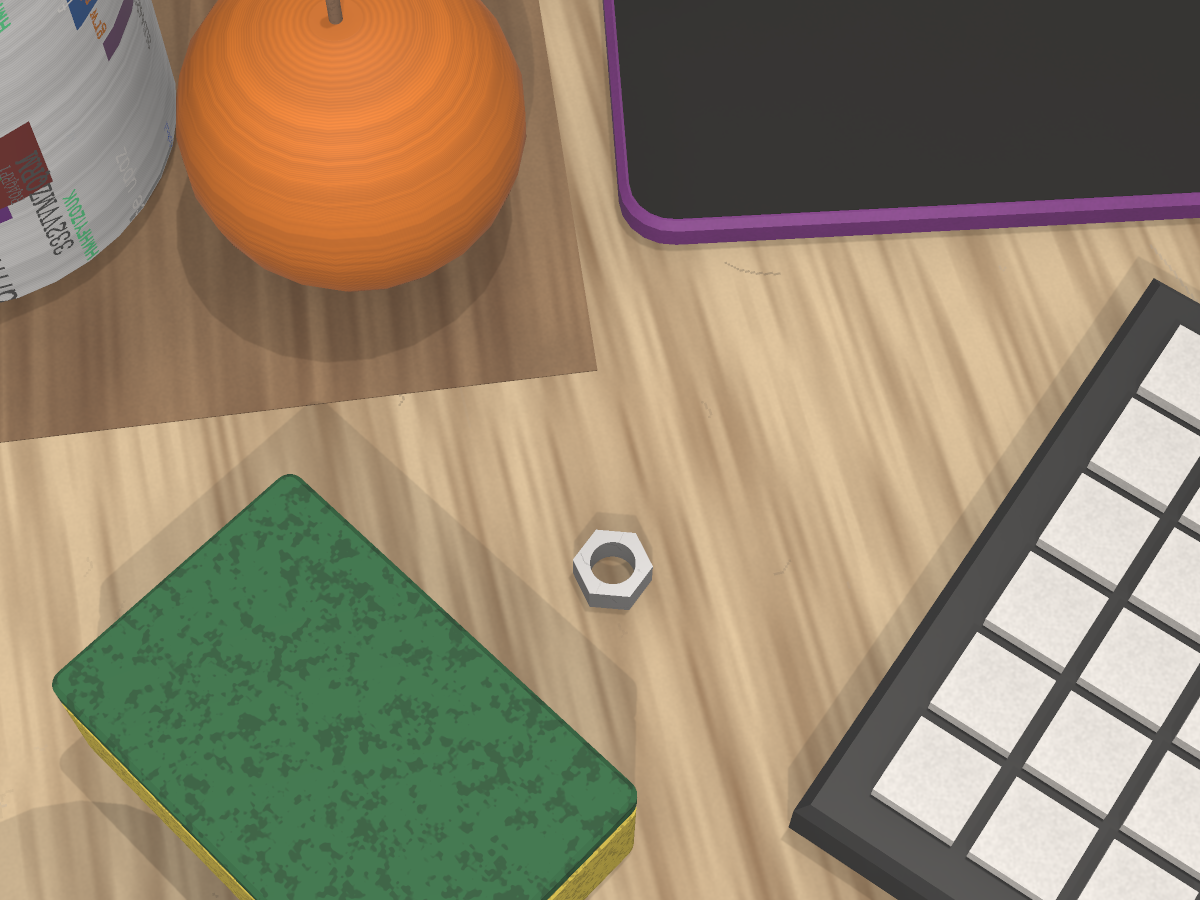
How far off is the surface at (525, 158) from whoever took this picture? (in mm) No need to be exact. Spell it out. Answer: four hundred forty-one millimetres
Checking: how far is the sponge @ (340, 727) from my camera right now? (in mm) No need to be exact. Spell it out. Answer: three hundred fifty-four millimetres
Distance of the nut @ (612, 548) from the lens? (in mm) No need to be exact. Spell it out. Answer: three hundred ninety-nine millimetres
Give the depth of the surface at (917, 184) relative to the camera. (in mm) No need to be exact. Spell it out. Answer: four hundred twenty-nine millimetres
What's the as-the-crow-flies distance from the surface at (917, 184) to the nut @ (612, 548)? (in mm) No need to be exact. Spell it out. Answer: ninety-nine millimetres
